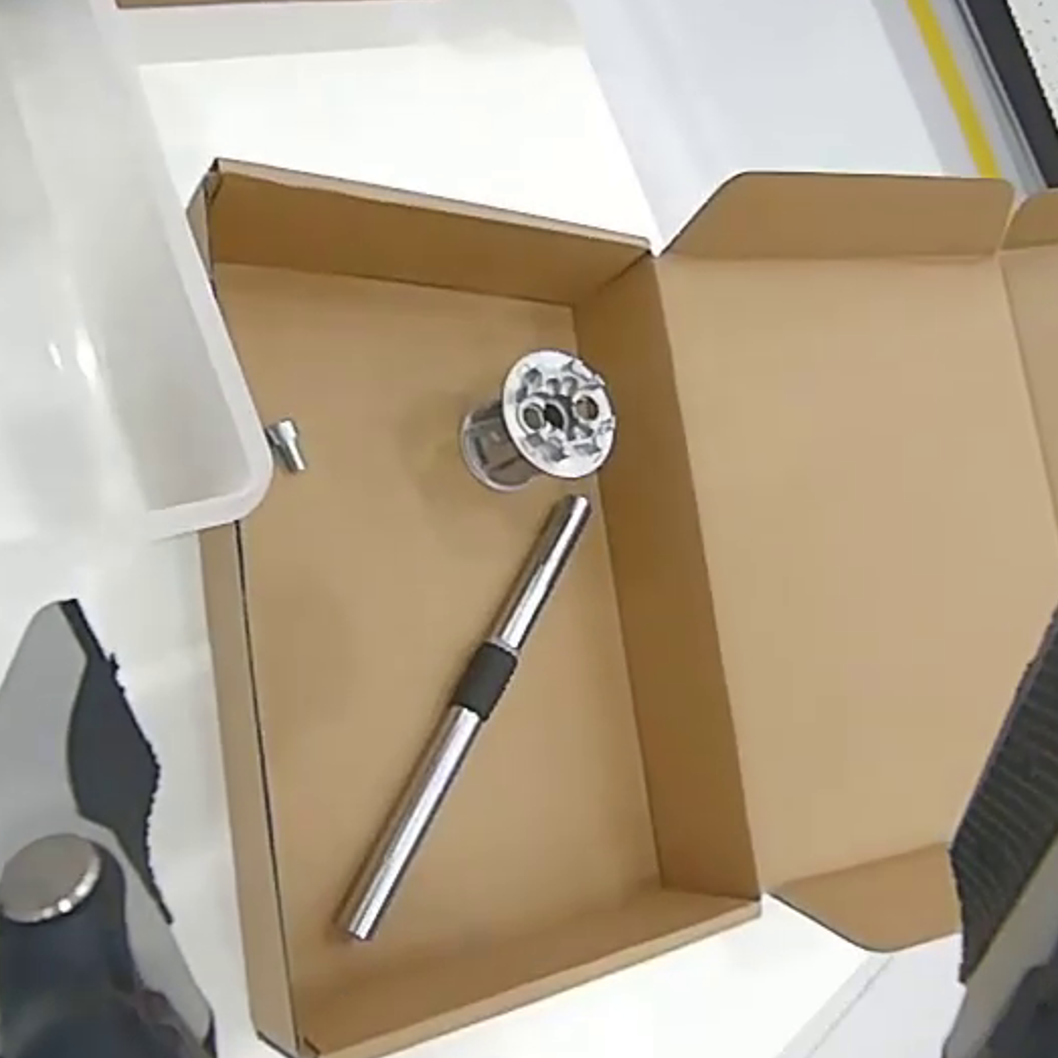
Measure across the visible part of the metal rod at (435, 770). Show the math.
Real size ≈ 21.1 cm
Edges: (348, 934), (583, 495)
Apparent size = √((583 - 348)² + (934 - 495)²) = 498 px
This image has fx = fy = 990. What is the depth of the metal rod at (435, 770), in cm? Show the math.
Depth = focal length × real size / apparent size = 990 × 21.1 / 498 = 41.9 cm
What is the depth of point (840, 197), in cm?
47.4
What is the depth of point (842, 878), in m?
0.442
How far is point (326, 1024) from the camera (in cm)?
33.8
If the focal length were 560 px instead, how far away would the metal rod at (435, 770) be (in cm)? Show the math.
Depth = focal length × real size / apparent size = 560 × 21.1 / 498 = 23.7 cm
